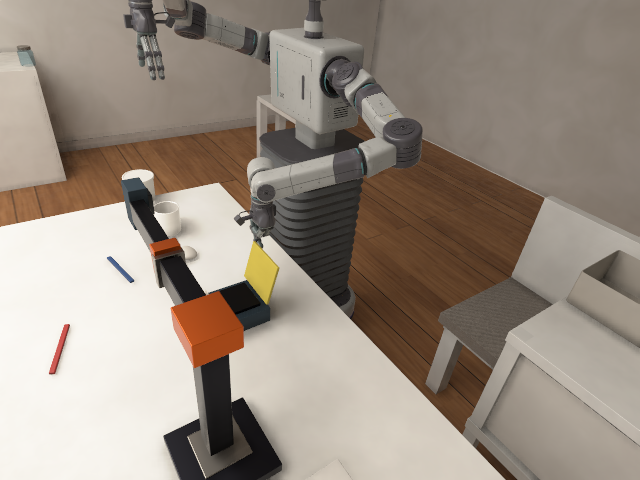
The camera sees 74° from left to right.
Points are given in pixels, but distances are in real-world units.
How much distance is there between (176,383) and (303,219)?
824 millimetres

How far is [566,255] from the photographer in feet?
5.71

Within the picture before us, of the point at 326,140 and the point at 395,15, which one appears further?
the point at 395,15

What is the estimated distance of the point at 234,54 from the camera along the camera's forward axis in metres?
4.12

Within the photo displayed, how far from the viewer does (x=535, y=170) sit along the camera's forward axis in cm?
377.5

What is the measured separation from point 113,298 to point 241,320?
15.64 inches

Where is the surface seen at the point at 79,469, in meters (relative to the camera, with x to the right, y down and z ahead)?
(-0.469, 0.448, 0.832)

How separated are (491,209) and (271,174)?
113.44 inches

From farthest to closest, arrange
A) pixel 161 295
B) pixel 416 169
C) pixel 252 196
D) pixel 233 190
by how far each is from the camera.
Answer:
pixel 416 169 → pixel 233 190 → pixel 161 295 → pixel 252 196

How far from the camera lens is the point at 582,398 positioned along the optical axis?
3.803ft

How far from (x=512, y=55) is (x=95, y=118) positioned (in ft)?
12.00

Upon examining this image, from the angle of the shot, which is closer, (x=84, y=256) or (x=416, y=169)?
(x=84, y=256)

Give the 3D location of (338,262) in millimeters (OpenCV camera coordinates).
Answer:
(84, 102, 1932)

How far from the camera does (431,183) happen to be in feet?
12.47

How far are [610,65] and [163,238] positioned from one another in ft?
11.66

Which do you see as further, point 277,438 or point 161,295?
point 161,295

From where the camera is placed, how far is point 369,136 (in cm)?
465.2

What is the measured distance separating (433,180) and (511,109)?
3.057 ft

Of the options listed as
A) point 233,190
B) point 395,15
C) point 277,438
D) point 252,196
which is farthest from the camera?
point 395,15

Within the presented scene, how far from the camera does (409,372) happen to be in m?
2.04

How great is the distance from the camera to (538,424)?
4.355ft

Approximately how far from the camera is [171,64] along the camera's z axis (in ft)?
12.61

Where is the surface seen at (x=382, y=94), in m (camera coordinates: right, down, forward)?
(0.176, -0.410, 1.201)
